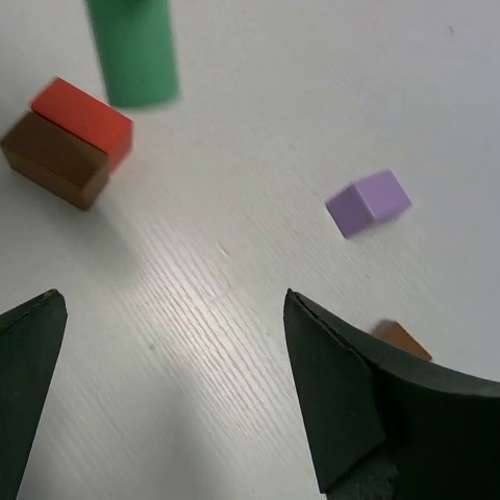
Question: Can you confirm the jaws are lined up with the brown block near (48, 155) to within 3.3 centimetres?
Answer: no

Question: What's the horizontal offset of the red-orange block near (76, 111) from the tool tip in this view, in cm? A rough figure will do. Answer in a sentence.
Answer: The horizontal offset in the image from the tool tip to the red-orange block near (76, 111) is 7 centimetres to the left.

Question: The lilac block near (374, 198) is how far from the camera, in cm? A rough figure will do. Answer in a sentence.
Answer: Looking through the camera, the lilac block near (374, 198) is about 27 centimetres away.

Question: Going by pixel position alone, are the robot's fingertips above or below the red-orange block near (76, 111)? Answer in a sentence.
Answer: In the picture, the robot's fingertips are below the red-orange block near (76, 111).

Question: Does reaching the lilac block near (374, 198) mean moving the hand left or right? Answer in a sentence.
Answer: To bring the tool in line with the lilac block near (374, 198), nudge it right.

